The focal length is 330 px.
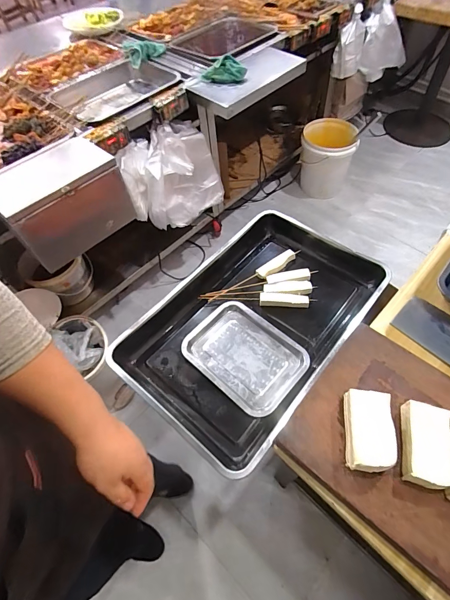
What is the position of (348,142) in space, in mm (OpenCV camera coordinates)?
(684, -870, 1772)

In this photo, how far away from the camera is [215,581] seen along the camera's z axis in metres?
1.072

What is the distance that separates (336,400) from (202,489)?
859mm

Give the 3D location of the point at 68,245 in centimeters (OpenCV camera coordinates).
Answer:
(-44.9, -16.0, 99.0)

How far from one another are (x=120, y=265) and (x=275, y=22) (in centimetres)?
126.6

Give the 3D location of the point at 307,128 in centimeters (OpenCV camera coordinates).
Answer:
(49.0, -100.5, 189.0)

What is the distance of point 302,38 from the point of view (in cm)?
141.4

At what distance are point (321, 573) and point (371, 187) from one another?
195.3 cm

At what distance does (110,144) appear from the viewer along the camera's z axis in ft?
3.428

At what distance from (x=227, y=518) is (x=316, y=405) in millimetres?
824

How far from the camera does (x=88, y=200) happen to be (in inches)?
37.28

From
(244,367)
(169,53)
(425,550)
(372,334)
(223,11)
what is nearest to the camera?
(425,550)

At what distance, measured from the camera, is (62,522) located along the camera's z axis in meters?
0.469

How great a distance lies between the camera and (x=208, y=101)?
116.9 centimetres

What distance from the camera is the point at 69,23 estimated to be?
1472 mm

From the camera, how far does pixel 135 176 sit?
1167mm

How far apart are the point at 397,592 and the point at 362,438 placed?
891mm

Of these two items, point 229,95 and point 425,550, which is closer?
point 425,550

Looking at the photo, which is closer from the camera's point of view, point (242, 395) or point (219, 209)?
point (242, 395)

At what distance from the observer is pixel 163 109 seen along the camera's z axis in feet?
3.693

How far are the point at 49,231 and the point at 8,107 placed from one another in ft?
1.751

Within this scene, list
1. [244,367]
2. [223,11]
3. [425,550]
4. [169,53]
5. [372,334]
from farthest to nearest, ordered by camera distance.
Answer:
1. [223,11]
2. [169,53]
3. [244,367]
4. [372,334]
5. [425,550]

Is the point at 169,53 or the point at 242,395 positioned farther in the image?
the point at 169,53
